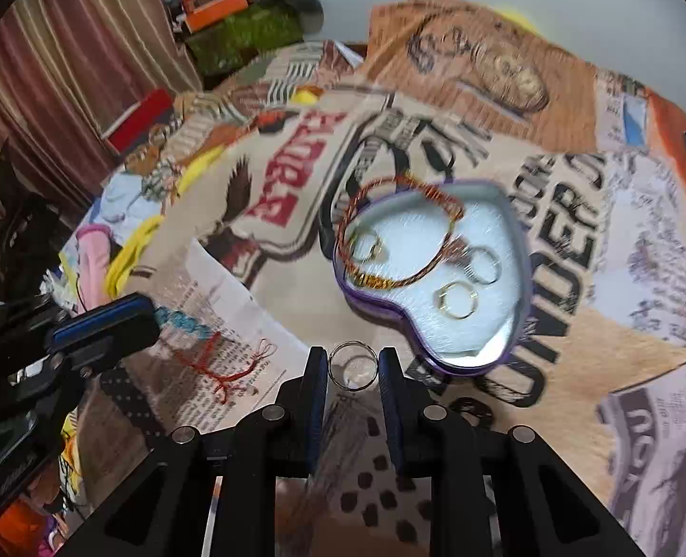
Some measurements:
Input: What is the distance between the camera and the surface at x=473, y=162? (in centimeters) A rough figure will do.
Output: 20 cm
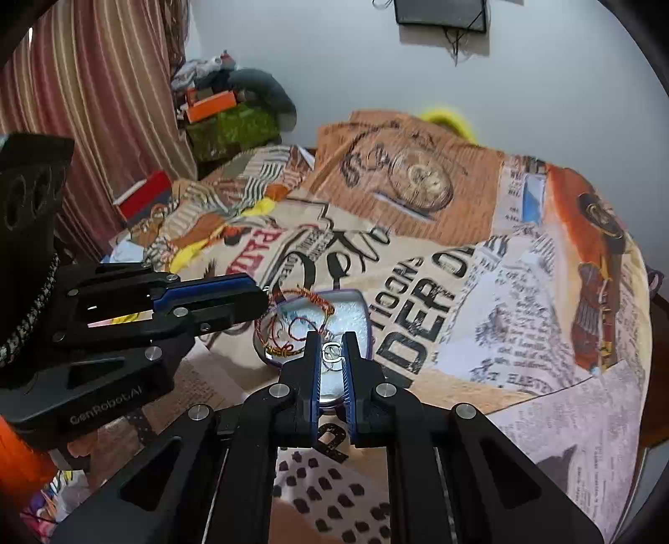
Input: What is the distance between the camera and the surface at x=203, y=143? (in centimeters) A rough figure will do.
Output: 133 cm
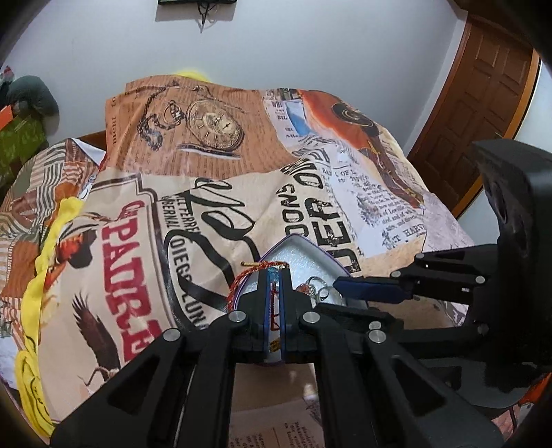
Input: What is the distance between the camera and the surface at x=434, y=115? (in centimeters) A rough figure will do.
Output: 142 cm
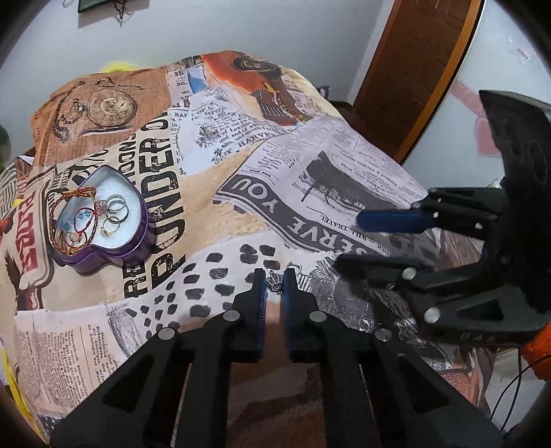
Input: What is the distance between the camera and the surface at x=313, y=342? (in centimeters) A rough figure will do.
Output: 7 cm
